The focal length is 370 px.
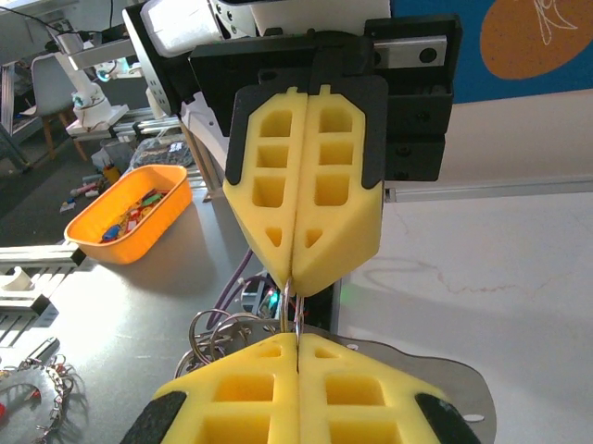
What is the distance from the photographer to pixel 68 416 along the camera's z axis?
18.12 inches

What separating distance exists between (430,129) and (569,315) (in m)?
0.428

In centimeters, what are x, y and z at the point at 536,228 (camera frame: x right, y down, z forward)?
(36.9, 0.9, 55.1)

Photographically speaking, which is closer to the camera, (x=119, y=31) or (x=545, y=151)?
(x=545, y=151)

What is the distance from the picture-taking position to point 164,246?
2.249 ft

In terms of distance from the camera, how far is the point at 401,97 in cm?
14.2

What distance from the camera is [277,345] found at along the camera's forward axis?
83mm

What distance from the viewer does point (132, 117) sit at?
1191 millimetres

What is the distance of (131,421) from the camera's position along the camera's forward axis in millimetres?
441

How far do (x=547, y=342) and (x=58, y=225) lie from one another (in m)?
2.647

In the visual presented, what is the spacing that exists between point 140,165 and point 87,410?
1.952 ft

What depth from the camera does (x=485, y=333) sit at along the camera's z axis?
44.1 cm

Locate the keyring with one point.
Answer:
[291, 310]

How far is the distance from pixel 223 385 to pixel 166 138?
0.988 metres

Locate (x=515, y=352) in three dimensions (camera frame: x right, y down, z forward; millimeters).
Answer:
(255, 152, 417)

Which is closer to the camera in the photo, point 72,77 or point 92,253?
point 92,253

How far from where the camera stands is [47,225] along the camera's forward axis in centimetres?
236.2

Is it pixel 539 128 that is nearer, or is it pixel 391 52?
pixel 391 52
